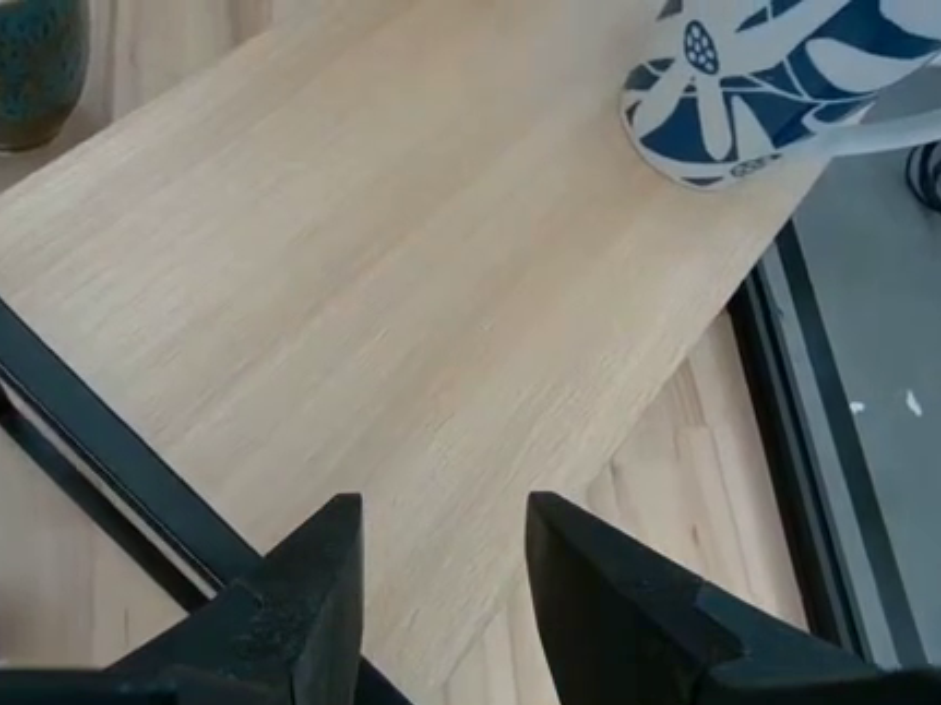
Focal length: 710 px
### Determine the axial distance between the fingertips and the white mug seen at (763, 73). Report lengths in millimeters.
161mm

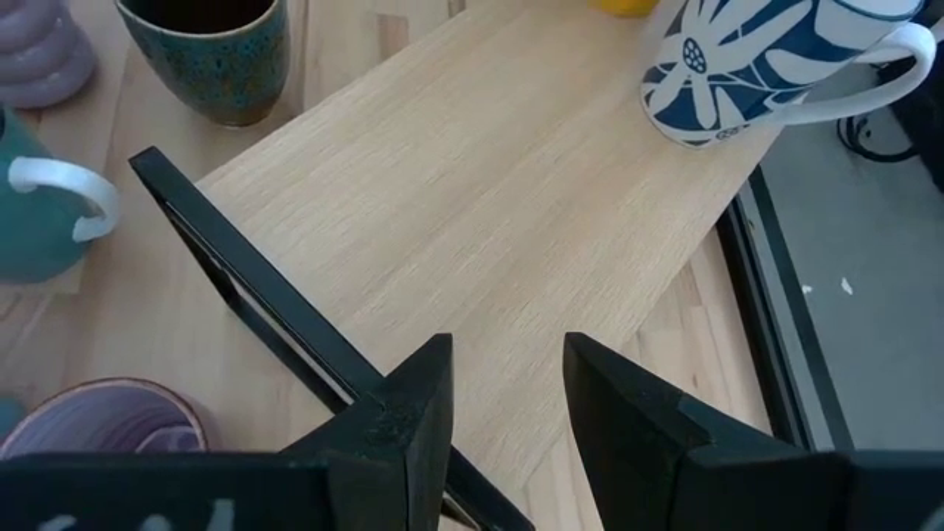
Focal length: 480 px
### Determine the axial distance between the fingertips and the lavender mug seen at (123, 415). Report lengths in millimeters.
112mm

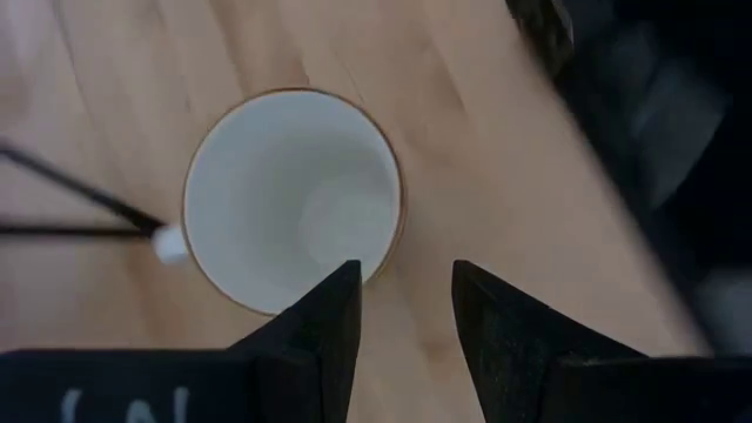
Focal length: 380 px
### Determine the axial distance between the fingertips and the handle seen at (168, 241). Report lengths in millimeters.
68mm

